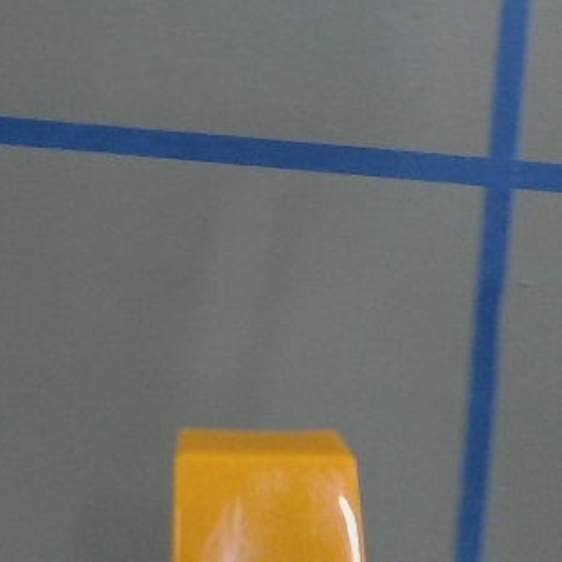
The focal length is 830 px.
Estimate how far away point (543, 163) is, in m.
0.29
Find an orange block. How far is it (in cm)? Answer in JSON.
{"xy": [267, 503], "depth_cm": 14.9}
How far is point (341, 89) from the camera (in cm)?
29.2
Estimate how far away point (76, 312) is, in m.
0.30
